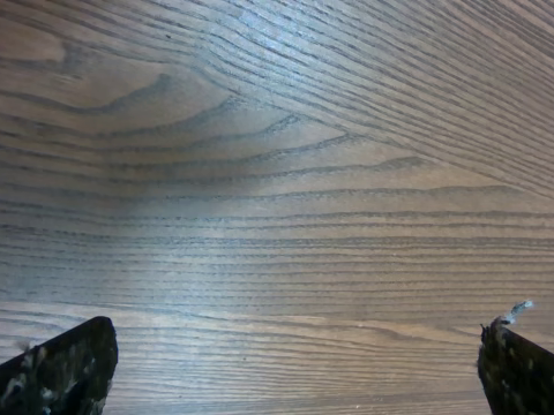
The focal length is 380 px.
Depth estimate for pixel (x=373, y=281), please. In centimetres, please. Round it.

Approximately 25cm.

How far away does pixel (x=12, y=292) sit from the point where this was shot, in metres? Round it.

Looks like 0.18m.

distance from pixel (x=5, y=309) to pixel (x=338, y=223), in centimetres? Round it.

Best guess: 17cm.

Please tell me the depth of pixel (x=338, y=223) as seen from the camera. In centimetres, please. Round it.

22cm from the camera.

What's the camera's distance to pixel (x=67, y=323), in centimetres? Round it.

Roughly 20cm from the viewpoint.

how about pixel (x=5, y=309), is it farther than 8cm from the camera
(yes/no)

Yes

